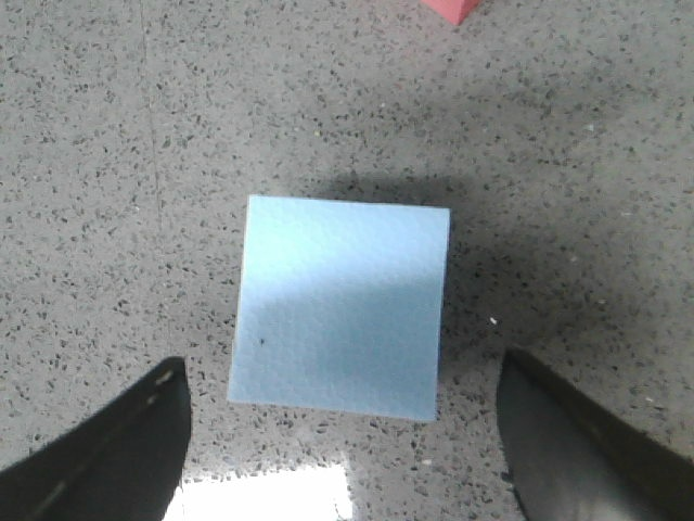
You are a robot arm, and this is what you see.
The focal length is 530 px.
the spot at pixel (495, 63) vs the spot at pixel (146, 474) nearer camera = spot at pixel (146, 474)
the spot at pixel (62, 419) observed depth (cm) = 21
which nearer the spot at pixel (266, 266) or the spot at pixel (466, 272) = spot at pixel (266, 266)
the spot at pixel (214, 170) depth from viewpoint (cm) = 22
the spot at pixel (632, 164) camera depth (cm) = 21
